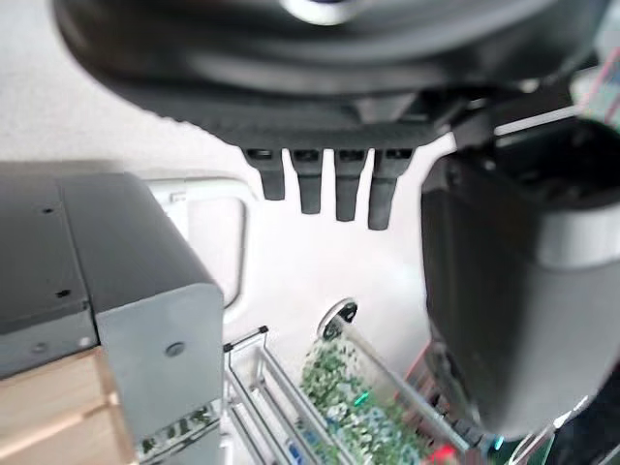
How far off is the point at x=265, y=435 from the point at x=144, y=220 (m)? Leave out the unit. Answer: 0.895
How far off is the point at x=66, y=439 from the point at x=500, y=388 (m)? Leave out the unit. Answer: 0.335
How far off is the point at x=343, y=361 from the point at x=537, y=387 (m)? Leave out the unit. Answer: 1.819
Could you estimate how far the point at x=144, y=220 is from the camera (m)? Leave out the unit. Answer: 0.446
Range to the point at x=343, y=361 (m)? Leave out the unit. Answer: 1.745
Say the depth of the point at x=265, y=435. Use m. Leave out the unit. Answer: 1.008
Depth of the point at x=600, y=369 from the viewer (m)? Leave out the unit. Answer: 0.060
